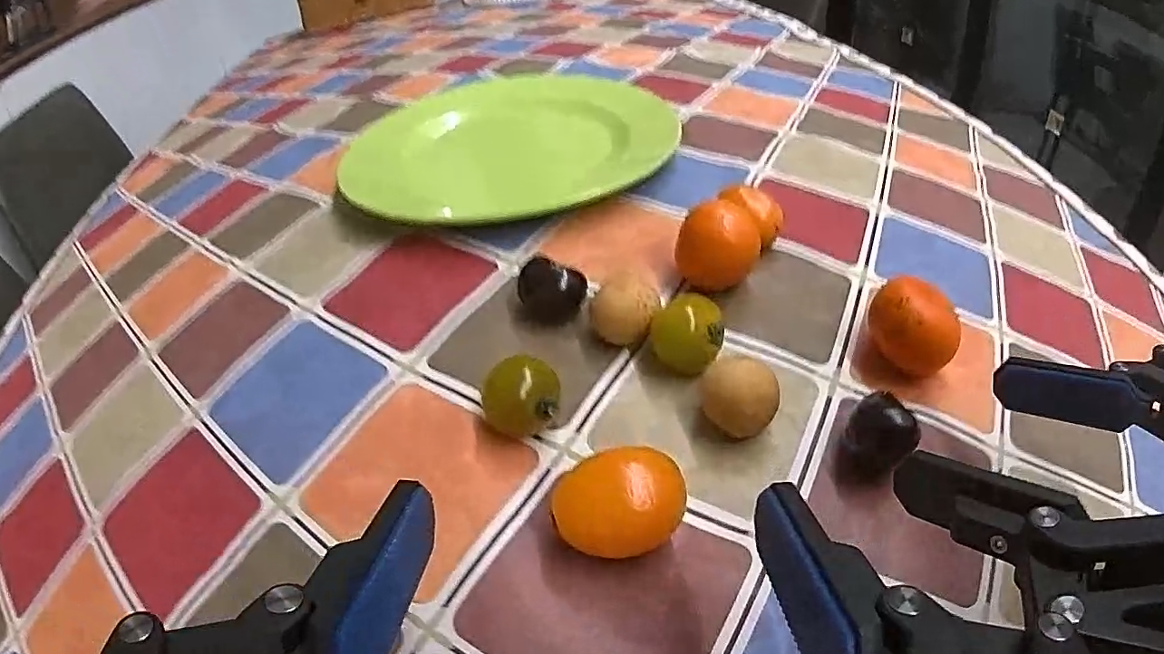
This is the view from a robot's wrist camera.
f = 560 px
<question>If a tool must reach the small orange seen at column 618, row 500 from the side facing the big orange seen at column 913, row 325, is that left or right, from the camera's view?</question>
<answer>right</answer>
<question>In the camera image, the dark plum seen at column 879, row 432 is present on which side of the small orange seen at column 618, row 500: right or left?</question>
<answer>right</answer>
